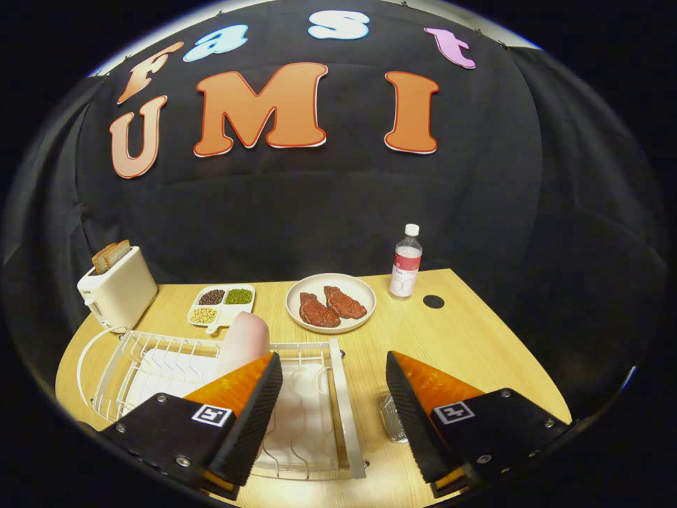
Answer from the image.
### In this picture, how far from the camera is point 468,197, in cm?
approx. 60.7 cm

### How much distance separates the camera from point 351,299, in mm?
approx. 492 mm

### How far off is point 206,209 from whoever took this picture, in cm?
approx. 54.5 cm

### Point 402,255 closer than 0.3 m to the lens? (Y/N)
N

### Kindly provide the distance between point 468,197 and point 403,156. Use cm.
approx. 25.5 cm

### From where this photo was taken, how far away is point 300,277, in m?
approx. 0.674 m

